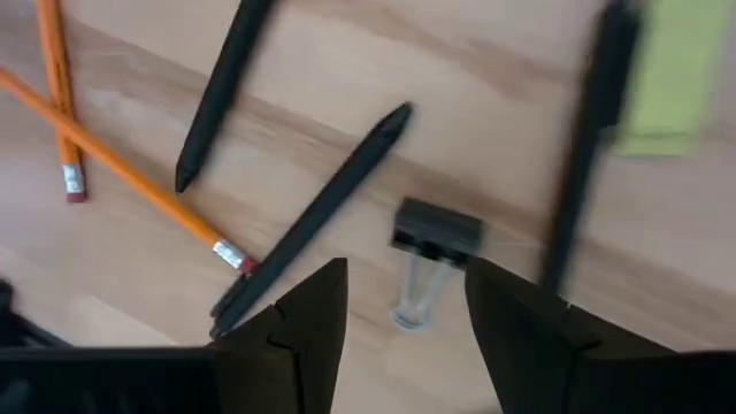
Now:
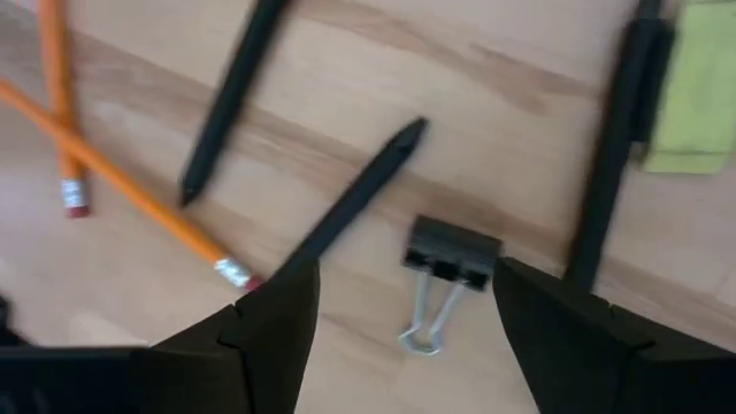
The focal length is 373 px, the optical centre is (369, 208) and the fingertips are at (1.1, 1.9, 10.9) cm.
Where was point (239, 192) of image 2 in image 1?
[235, 177]
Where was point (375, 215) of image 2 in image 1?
[364, 198]
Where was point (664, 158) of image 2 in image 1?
[637, 140]
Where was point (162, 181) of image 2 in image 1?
[161, 168]
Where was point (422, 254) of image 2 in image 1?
[409, 236]
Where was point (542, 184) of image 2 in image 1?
[523, 167]
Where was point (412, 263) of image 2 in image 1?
[399, 244]
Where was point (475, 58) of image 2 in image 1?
[461, 46]
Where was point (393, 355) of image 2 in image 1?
[382, 332]
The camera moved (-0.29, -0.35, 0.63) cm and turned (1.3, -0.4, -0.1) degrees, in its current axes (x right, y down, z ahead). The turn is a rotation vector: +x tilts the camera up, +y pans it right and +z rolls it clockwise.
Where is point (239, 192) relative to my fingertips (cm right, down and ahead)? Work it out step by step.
Same point in image 1: (235, 177)
Lens distortion: small
With the camera's turn undone = (235, 177) rotated by (-1.3, 0.4, 0.1) degrees = (238, 185)
Parallax in y = 185 − 192 = -7 px, too small to triangulate
Estimated depth ≈ 16.2 cm
Right of the camera = (x − centre x) × depth / focal length = (239 − 369) × 16.2 / 373 = -5.6 cm
Down from the camera = (y − centre y) × depth / focal length = (192 − 208) × 16.2 / 373 = -0.7 cm
From the fingertips = (right, down, depth) − fingertips = (-5.6, -0.7, 16.2) − (1.1, 1.9, 10.9) = (-6.7, -2.6, 5.3) cm
Would the fingertips close on that exact spot? no
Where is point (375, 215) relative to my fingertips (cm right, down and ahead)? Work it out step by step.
Same point in image 1: (364, 198)
Lens distortion: small
With the camera's turn undone = (364, 198) rotated by (-1.3, 0.4, 0.1) degrees = (367, 206)
Parallax in y = 206 − 215 = -9 px, too small to triangulate
Estimated depth ≈ 14.8 cm
Right of the camera = (x − centre x) × depth / focal length = (375 − 369) × 14.8 / 373 = 0.2 cm
Down from the camera = (y − centre y) × depth / focal length = (215 − 208) × 14.8 / 373 = 0.3 cm
From the fingertips = (right, down, depth) − fingertips = (0.2, 0.3, 14.8) − (1.1, 1.9, 10.9) = (-0.9, -1.6, 3.9) cm
Would the fingertips close on that exact spot? no
